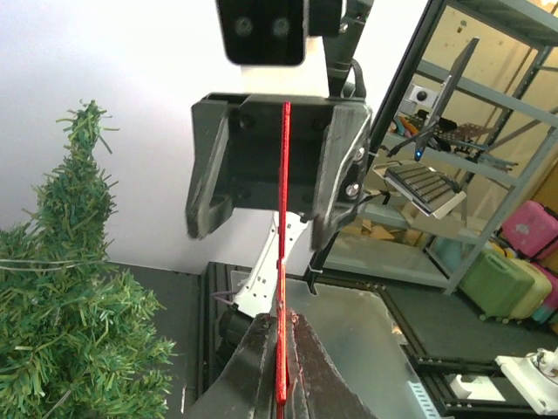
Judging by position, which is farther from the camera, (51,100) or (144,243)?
(144,243)

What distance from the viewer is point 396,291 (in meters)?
2.679

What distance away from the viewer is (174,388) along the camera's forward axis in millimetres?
600

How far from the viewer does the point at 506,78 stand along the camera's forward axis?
8.598 ft

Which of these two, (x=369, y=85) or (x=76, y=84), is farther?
(x=369, y=85)

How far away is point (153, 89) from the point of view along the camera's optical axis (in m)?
0.699

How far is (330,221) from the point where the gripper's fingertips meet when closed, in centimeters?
5.9

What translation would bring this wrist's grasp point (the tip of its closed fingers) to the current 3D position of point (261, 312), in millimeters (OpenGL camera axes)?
(-34, -138, -493)

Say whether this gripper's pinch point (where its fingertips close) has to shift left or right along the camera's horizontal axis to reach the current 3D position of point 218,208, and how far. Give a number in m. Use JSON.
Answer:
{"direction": "left", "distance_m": 0.031}

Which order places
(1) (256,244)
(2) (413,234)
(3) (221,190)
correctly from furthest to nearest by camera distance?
(2) (413,234)
(1) (256,244)
(3) (221,190)

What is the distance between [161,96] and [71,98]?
17.4 cm

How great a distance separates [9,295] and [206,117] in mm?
217

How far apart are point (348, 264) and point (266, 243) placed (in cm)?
215.7

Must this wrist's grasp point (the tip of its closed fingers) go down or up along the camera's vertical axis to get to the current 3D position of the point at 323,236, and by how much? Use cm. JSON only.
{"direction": "up", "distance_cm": 2.3}

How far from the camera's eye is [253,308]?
59.1 cm

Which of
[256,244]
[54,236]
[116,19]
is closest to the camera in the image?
[54,236]

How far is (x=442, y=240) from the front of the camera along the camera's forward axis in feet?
10.359

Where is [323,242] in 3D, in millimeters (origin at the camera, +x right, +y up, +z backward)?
(18, -12, -142)

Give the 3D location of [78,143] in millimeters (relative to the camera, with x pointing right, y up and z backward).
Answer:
(-138, 47, -233)

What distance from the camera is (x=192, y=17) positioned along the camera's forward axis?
651mm

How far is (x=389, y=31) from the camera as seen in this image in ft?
2.320

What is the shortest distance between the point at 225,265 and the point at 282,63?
31.95 inches

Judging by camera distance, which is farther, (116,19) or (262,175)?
(116,19)

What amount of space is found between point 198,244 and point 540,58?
9.508ft

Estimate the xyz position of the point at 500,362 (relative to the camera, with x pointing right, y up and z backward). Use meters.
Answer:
(0.593, -0.404, -0.914)

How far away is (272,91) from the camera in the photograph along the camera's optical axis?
0.652ft

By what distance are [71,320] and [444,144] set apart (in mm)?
2583
